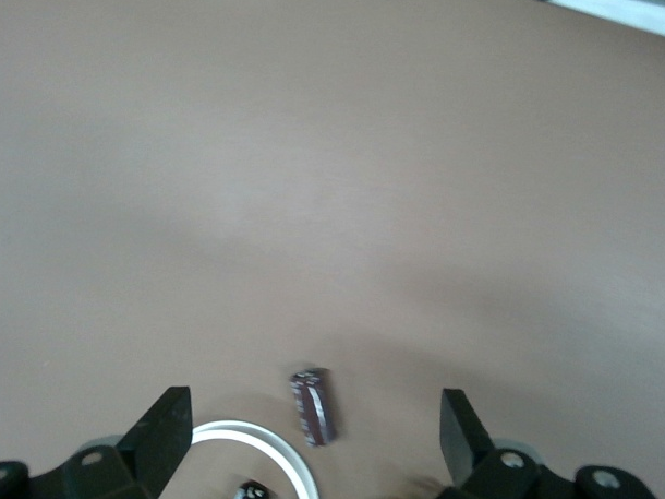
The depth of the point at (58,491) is 3.9 in.
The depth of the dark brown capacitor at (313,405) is 14.4 in.
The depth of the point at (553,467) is 14.0 in.
